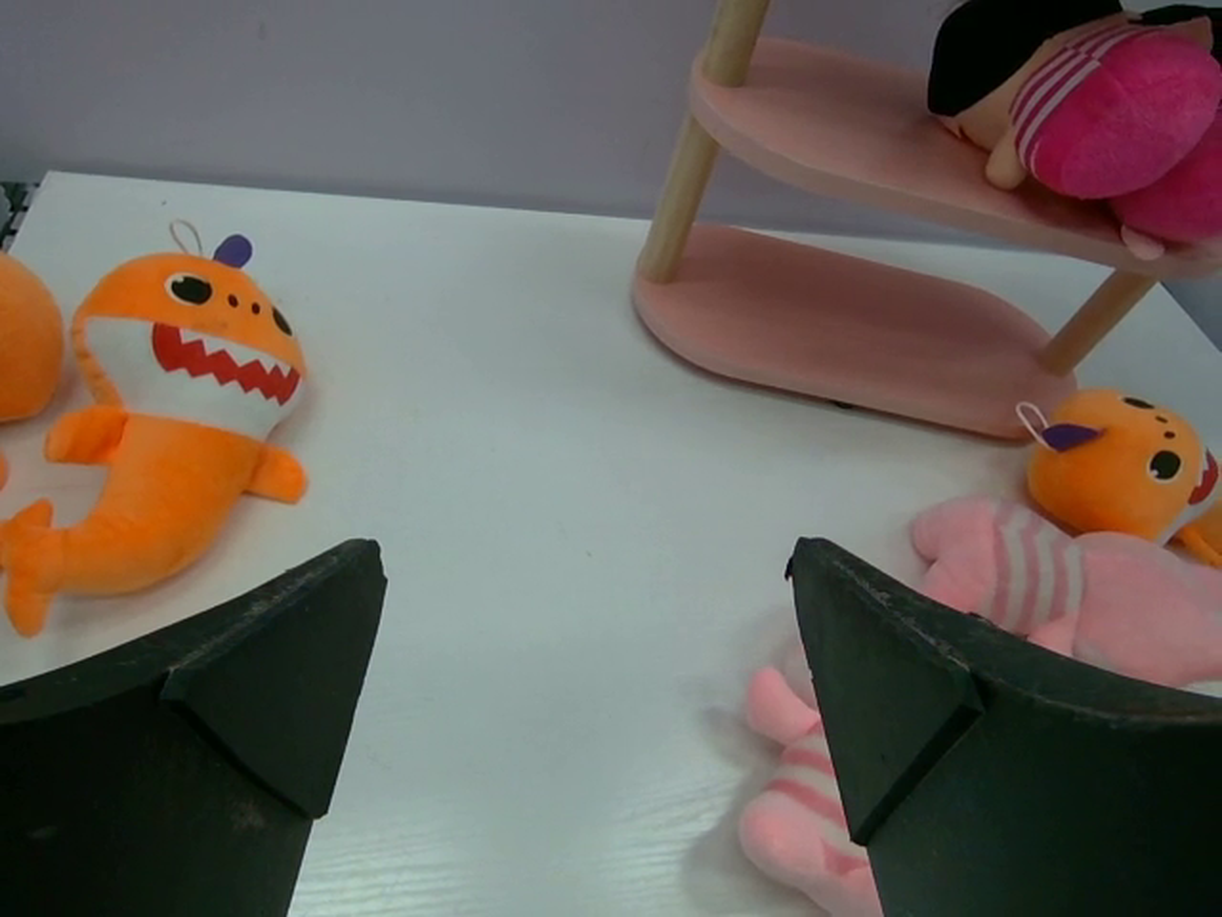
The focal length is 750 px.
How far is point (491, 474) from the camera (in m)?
0.49
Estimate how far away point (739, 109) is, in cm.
45.9
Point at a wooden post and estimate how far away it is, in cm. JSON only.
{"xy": [736, 48], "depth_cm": 46.1}
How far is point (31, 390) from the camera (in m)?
0.42
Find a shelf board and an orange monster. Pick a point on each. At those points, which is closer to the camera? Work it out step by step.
Shelf board: at (774, 314), depth ≈ 61.2 cm
Orange monster: at (188, 358), depth ≈ 40.1 cm
Depths: 40.1 < 61.2
Closer to the camera: orange monster
